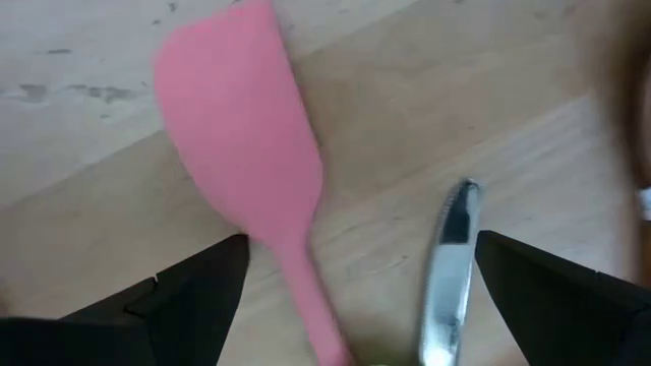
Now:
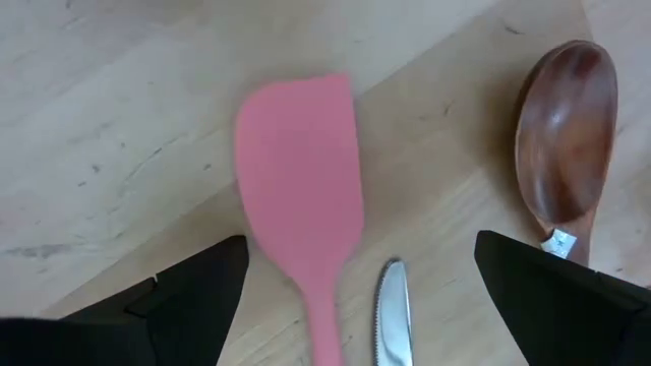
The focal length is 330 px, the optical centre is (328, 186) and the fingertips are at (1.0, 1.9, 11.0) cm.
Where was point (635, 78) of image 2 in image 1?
out of view
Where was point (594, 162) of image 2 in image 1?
out of view
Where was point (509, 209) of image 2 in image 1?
[615, 145]
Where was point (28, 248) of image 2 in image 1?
[94, 87]
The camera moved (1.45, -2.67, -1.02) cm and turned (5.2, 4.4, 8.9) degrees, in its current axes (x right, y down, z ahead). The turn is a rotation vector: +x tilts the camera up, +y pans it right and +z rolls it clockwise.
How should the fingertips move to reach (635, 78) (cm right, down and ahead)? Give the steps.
Match in image 1: out of view, so can't triangulate
Depth by eye ≈ 12.9 cm
Right of the camera = (x − centre x) × depth ÷ focal length = (635 − 328) × 12.9 ÷ 330 = 12.0 cm
Down from the camera = (y − centre y) × depth ÷ focal length = (78 − 186) × 12.9 ÷ 330 = -4.2 cm
Offset = (right, down, depth) − fingertips = (12.0, -4.2, 12.9) − (1.0, 1.9, 11.0) = (11.0, -6.1, 1.9) cm
Would the fingertips close on that exact spot? no
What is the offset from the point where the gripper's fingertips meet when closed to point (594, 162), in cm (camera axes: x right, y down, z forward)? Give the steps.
Match in image 1: out of view, so can't triangulate
Depth by eye ≈ 11.7 cm
Right of the camera ≈ 9.6 cm
Down from the camera ≈ -0.9 cm
Offset = (right, down, depth) − fingertips = (9.6, -0.9, 11.7) − (1.0, 1.9, 11.0) = (8.6, -2.8, 0.7) cm
Would the fingertips close on that exact spot? no
